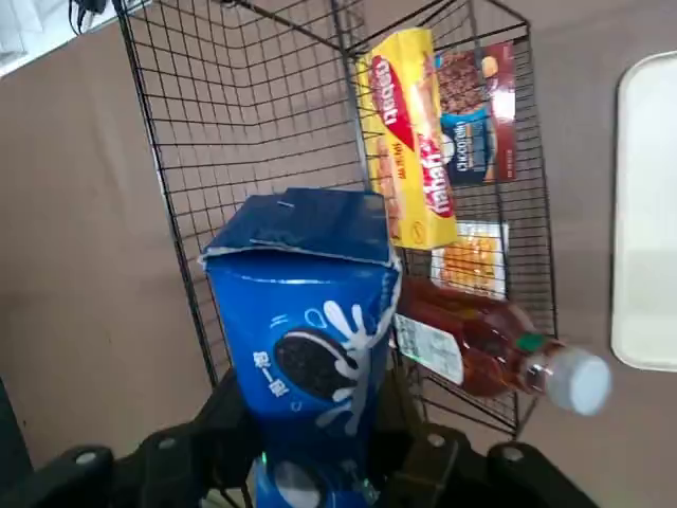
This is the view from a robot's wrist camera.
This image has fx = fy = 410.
Which one is more distant from the lens: pixel <88, 201> or pixel <601, 412>?
pixel <88, 201>

Pixel <4, 300> — depth in cm?
117 cm

pixel <526, 232> further than 40 cm from cam
yes

